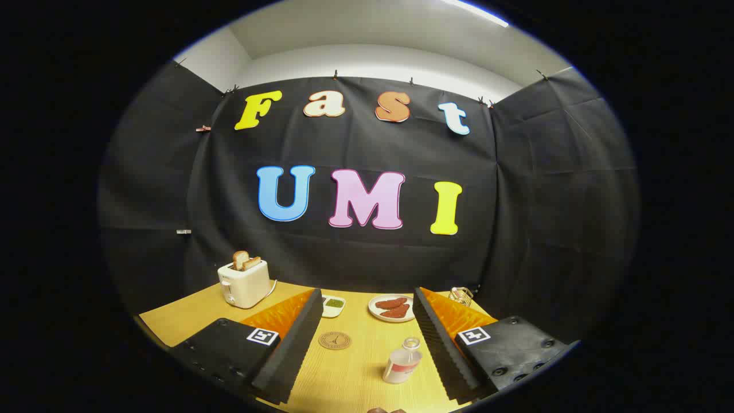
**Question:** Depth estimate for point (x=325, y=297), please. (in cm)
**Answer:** about 65.3 cm

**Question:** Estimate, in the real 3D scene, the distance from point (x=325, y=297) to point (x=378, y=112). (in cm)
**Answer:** about 103.0 cm

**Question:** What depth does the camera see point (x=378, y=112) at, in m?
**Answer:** about 0.852 m

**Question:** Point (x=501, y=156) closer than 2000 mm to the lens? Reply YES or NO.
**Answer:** YES

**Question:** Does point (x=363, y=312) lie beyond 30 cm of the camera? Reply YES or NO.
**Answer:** YES

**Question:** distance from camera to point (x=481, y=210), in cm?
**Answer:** about 87.7 cm

